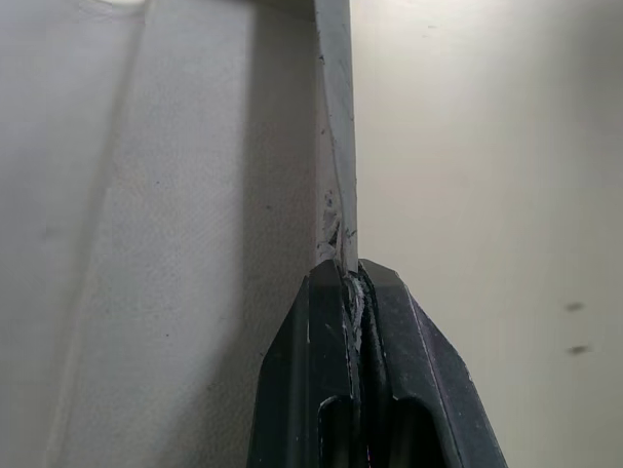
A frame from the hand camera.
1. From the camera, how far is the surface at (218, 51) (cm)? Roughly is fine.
About 13 centimeters from the camera.
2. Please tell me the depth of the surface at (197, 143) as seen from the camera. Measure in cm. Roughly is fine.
About 12 centimeters from the camera.
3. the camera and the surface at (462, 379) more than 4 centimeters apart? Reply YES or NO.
YES.
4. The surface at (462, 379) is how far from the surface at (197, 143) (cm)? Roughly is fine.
Around 9 centimeters.
